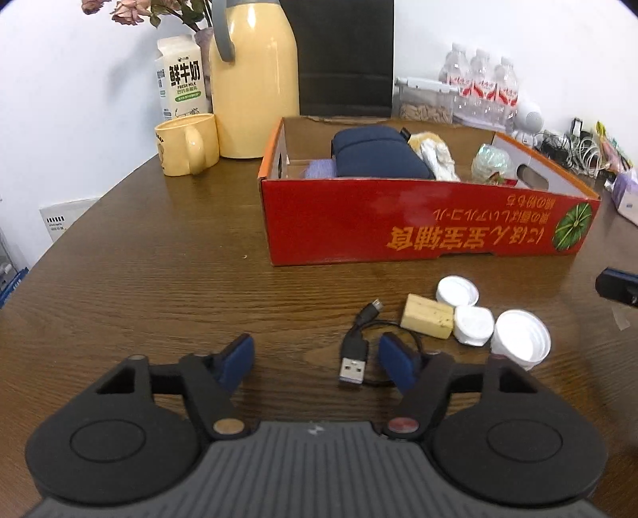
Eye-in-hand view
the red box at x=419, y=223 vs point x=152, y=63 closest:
the red box at x=419, y=223
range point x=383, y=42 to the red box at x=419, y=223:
0.423 meters
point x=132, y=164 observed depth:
0.685 meters
